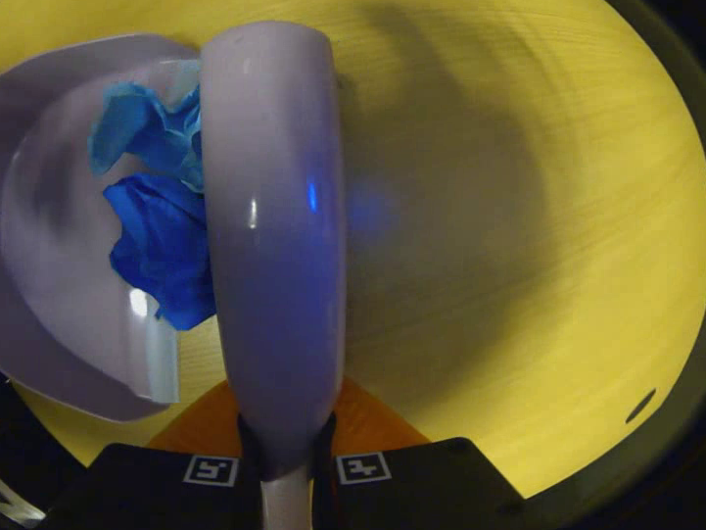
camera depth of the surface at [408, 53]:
128 mm
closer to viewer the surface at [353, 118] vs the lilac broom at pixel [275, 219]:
the lilac broom at pixel [275, 219]
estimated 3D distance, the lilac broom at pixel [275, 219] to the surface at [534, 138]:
154 mm
